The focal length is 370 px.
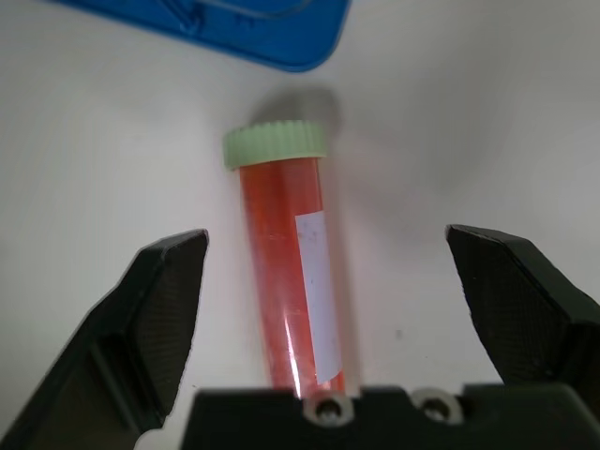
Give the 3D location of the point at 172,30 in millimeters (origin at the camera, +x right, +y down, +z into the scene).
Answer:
(-46, -73, 139)

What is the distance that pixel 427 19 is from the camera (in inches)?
5.17

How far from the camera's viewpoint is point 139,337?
2.50 inches

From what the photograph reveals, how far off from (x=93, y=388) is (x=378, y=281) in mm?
107

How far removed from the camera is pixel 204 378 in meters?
0.154

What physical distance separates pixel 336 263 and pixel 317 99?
0.063m

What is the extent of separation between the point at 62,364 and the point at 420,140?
0.412 feet

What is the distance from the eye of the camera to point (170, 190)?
5.83 inches

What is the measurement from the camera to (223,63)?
0.464ft

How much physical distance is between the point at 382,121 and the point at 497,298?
7.9 centimetres

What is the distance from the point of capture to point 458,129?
13.4 cm

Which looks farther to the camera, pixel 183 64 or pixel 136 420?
pixel 183 64

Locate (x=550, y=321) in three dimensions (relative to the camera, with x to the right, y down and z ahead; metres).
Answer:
(0.045, 0.017, 0.064)

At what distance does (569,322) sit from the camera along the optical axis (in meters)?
0.061

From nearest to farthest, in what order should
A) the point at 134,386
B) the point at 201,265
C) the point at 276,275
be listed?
the point at 134,386 < the point at 201,265 < the point at 276,275

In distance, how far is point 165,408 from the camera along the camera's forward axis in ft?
0.234

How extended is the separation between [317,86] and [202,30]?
0.047 meters

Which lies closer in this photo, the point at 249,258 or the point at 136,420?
the point at 136,420

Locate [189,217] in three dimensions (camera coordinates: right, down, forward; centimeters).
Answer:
(-4.2, -0.3, 14.8)

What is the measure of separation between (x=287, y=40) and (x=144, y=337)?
0.114 meters

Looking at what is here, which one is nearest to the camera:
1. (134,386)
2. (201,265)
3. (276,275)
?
(134,386)

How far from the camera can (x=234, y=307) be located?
150mm

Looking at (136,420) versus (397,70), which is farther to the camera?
(397,70)
